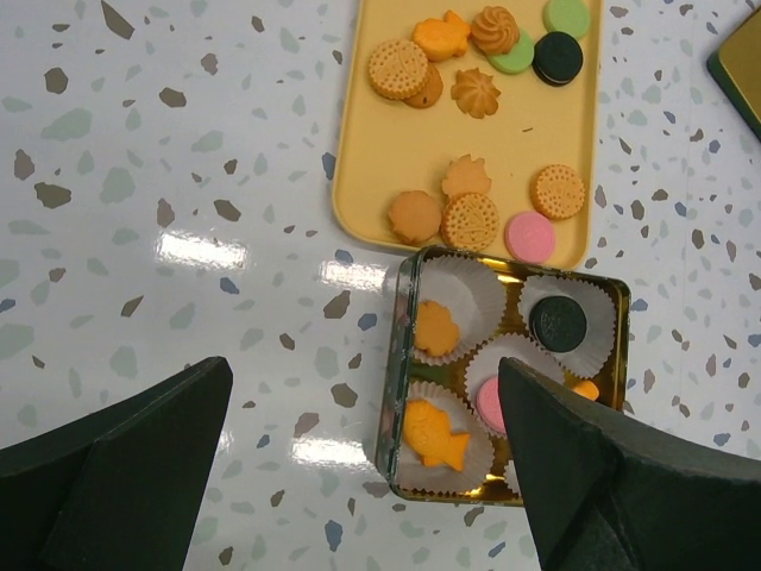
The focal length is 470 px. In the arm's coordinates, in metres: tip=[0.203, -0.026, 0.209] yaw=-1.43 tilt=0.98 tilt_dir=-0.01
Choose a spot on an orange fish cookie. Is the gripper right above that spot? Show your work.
Orange fish cookie: at (426, 431)
Spot straight below the gripper: (315, 355)
Offset right in the picture ≈ 0.077 m
Offset up in the picture ≈ -0.053 m
Picture right, in the arm's axes = (cos(yaw), sin(yaw)) = (cos(-1.43), sin(-1.43)) = (0.140, -0.990)
Picture up, in the arm's axes = (-sin(yaw), cos(yaw)) = (0.990, 0.140)
Move = offset right × picture right + offset up × picture up = 0.077 × (0.140, -0.990) + (-0.053) × (0.990, 0.140) = (-0.042, -0.084) m
Goal = tip + move = (0.203, -0.026) + (-0.042, -0.084) = (0.161, -0.110) m
Length of the move = √((-0.042)² + (-0.084)²) = 0.094 m
Lined up (within 0.02 m)? 0.094 ≥ 0.02, so no
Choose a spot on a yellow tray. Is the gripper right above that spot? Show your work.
Yellow tray: at (397, 148)
Spot straight below the gripper: (315, 355)
Offset right in the picture ≈ 0.062 m
Offset up in the picture ≈ 0.164 m
Picture right, in the arm's axes = (cos(yaw), sin(yaw)) = (cos(-1.43), sin(-1.43)) = (0.140, -0.990)
Picture up, in the arm's axes = (-sin(yaw), cos(yaw)) = (0.990, 0.140)
Move = offset right × picture right + offset up × picture up = 0.062 × (0.140, -0.990) + 0.164 × (0.990, 0.140) = (0.171, -0.038) m
Goal = tip + move = (0.203, -0.026) + (0.171, -0.038) = (0.374, -0.064) m
Length of the move = √(0.171² + (-0.038)²) = 0.175 m
Lined up (within 0.02 m)? 0.175 ≥ 0.02, so no
